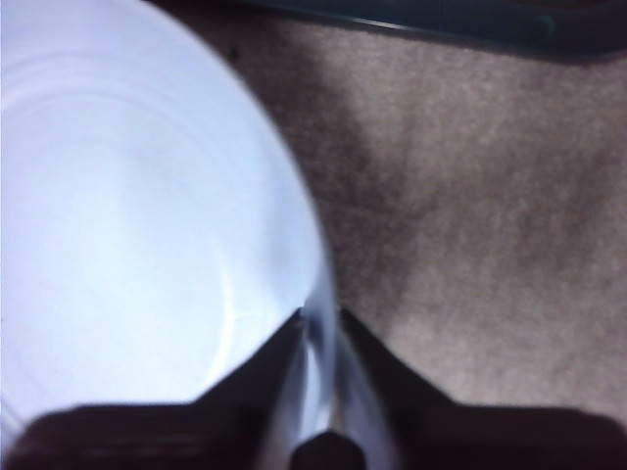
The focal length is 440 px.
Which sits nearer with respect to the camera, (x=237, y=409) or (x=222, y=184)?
(x=237, y=409)

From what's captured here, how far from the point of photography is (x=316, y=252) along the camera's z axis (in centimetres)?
13.4

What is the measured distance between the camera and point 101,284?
16.1 centimetres

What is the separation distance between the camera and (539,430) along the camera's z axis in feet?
0.180

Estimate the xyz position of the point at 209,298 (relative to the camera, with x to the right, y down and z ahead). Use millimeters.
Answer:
(-38, 22, 152)

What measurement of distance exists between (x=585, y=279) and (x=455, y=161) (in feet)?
0.154

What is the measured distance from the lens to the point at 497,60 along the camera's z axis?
11.6 centimetres

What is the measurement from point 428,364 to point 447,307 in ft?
0.063

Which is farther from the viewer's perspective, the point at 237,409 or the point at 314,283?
the point at 314,283

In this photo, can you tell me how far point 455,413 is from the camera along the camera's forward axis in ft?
0.188

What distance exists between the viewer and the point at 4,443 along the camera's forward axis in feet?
0.595

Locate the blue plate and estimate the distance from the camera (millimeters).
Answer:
(128, 216), 153 millimeters

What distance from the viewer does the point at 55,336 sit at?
0.559ft

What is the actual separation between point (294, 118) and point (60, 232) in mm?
97

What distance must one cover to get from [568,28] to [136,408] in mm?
119

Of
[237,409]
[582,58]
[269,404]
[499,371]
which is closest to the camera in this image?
[237,409]

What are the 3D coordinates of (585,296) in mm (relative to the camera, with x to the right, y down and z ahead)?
(71, 17, 120)

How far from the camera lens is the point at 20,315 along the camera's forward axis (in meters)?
0.173
